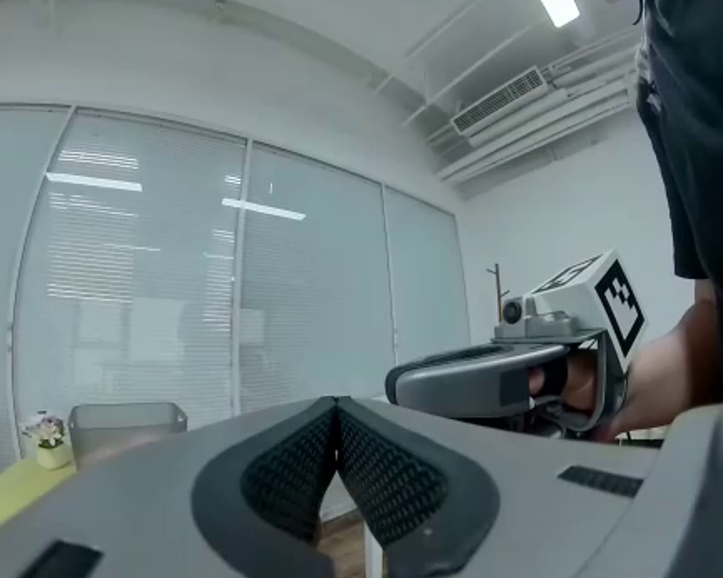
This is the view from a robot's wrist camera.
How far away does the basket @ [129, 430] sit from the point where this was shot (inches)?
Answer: That's 19.1 inches.
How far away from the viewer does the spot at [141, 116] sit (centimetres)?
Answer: 91.4 centimetres from the camera.
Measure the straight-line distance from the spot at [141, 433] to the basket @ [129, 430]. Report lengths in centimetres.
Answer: About 3.7 centimetres, straight-line.
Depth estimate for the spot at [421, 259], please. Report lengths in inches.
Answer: 82.3 inches from the camera.
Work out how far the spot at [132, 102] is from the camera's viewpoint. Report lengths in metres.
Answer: It's about 0.880 metres away.
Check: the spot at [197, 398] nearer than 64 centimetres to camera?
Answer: No.
